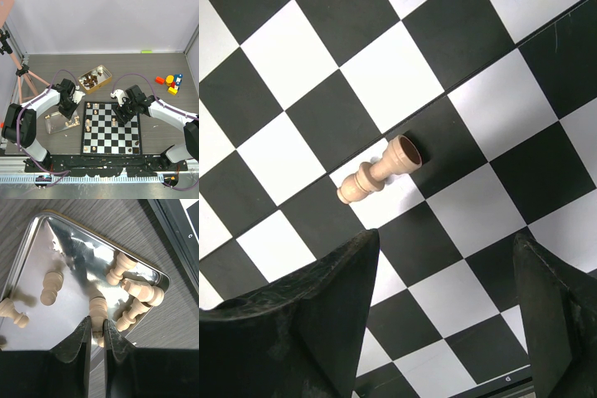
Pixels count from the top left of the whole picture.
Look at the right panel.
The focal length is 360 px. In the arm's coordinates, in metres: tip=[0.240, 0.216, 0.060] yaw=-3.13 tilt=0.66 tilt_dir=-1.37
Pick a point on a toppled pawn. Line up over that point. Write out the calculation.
Toppled pawn: pixel (377, 170)
Going straight down, the gripper lands at: (452, 221)
Gap right in the picture ≈ -0.033 m
Gap up in the picture ≈ 0.026 m
Picture right, in the arm's axes = (cos(yaw), sin(yaw)) = (cos(-3.13), sin(-3.13)) = (-1.000, -0.012)
Picture up, in the arm's axes = (-sin(yaw), cos(yaw)) = (0.012, -1.000)
Move = gap right × picture right + gap up × picture up = -0.033 × (-1.000, -0.012) + 0.026 × (0.012, -1.000) = (0.033, -0.026) m
New position = tip + move = (0.240, 0.216) + (0.033, -0.026) = (0.273, 0.190) m
Distance to move = √(0.033² + (-0.026)²) = 0.042 m
Lined up already (within 0.02 m)? 0.042 ≥ 0.02, so no
